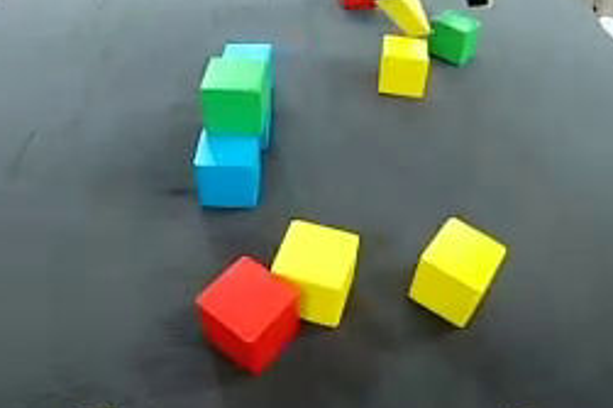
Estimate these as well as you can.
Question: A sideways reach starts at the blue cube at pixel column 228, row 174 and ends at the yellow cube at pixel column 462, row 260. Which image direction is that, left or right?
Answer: Right.

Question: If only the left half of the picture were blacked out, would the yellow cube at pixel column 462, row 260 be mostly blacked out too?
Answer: No.

